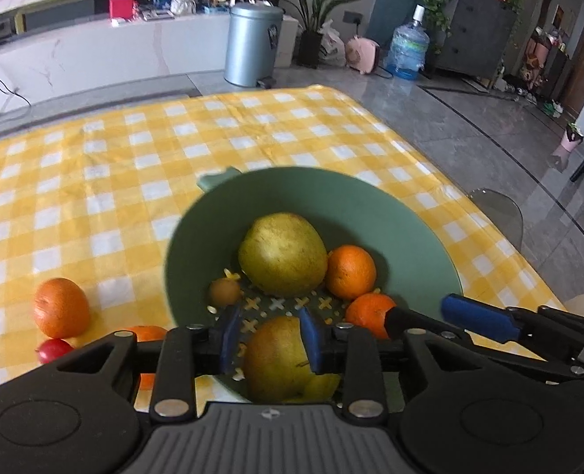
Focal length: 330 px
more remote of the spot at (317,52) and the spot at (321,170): The spot at (317,52).
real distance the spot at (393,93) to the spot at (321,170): 75.7 inches.
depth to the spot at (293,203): 10.9 inches.
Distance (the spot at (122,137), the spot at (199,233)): 10.3 inches.
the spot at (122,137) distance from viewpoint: 15.1 inches.
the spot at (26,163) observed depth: 12.6 inches.
